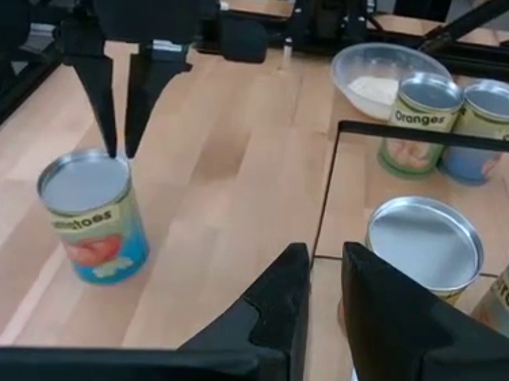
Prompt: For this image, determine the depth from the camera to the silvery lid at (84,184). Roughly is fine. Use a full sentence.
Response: The silvery lid at (84,184) has a depth from the camera of 12 inches.

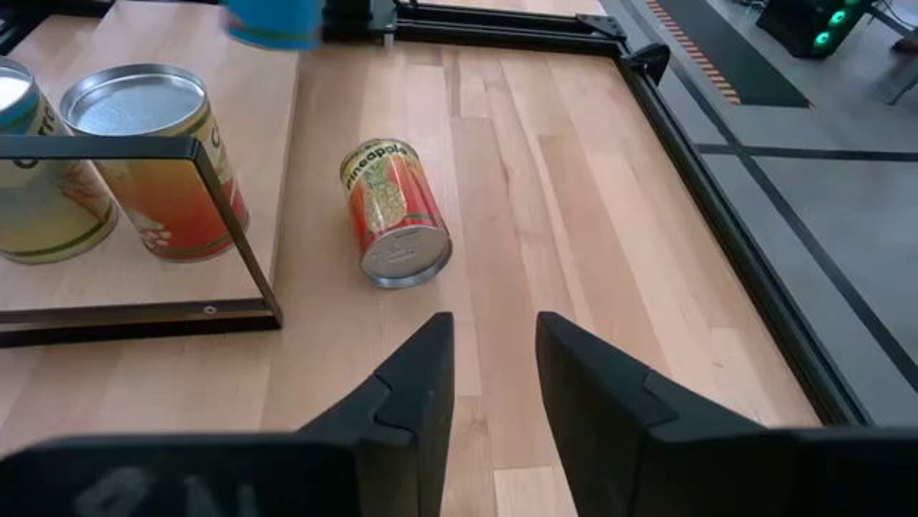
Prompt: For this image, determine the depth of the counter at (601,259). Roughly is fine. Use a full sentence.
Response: The counter at (601,259) has a depth from the camera of 16 inches.

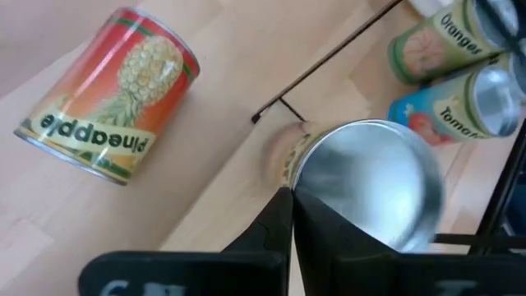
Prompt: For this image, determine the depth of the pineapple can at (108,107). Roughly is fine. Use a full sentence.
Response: The pineapple can at (108,107) has a depth from the camera of 6 inches.

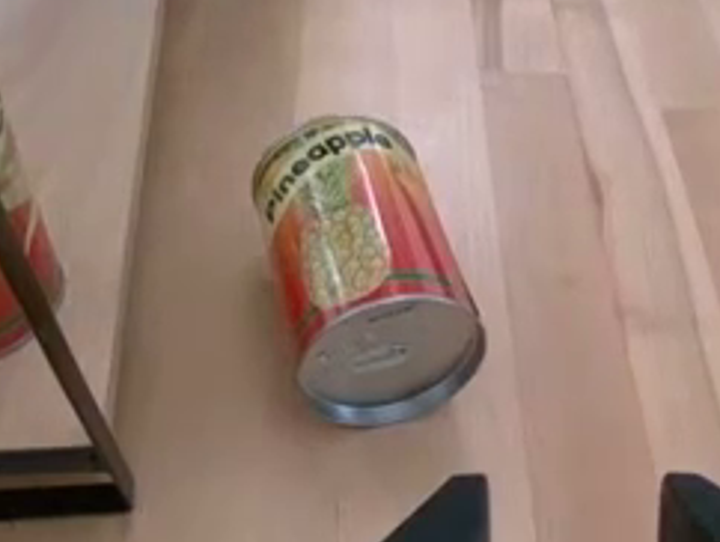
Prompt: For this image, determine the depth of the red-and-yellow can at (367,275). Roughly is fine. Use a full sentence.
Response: The red-and-yellow can at (367,275) has a depth from the camera of 12 inches.

